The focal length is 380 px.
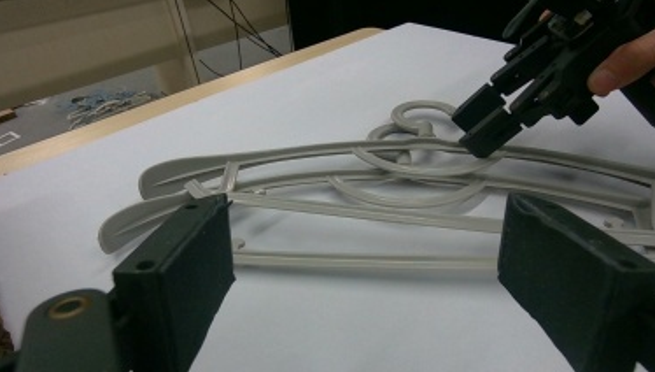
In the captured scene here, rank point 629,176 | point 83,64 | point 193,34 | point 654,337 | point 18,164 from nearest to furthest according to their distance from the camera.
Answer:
point 654,337, point 629,176, point 18,164, point 83,64, point 193,34

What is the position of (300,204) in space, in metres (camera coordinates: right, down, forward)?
(-0.019, 0.013, 0.273)

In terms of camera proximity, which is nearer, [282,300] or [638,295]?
[638,295]

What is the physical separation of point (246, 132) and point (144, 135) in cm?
11.0

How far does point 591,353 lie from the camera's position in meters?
0.068

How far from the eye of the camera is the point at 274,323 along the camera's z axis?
218mm

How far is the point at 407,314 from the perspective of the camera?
21.7 cm

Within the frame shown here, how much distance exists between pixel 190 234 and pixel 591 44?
0.860ft

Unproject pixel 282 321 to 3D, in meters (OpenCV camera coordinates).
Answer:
(-0.026, 0.078, 0.218)

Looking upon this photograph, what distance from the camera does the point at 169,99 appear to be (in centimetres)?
52.2

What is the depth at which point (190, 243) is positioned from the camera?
0.251ft

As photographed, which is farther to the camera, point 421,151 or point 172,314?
point 421,151

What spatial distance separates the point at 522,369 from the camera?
0.187m

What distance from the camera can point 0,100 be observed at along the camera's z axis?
1297mm

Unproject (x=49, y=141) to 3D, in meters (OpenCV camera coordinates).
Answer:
(-0.325, -0.052, 0.450)

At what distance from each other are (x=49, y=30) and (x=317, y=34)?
91.8 centimetres

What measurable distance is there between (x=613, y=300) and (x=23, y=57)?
1669mm

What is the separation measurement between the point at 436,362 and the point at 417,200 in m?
0.121

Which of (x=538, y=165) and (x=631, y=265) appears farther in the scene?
(x=538, y=165)

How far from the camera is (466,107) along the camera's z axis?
12.15 inches

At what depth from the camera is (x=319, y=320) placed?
0.218 metres

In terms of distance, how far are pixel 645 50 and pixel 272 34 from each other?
175.3cm

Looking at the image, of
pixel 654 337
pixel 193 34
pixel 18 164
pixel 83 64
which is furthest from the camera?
pixel 193 34
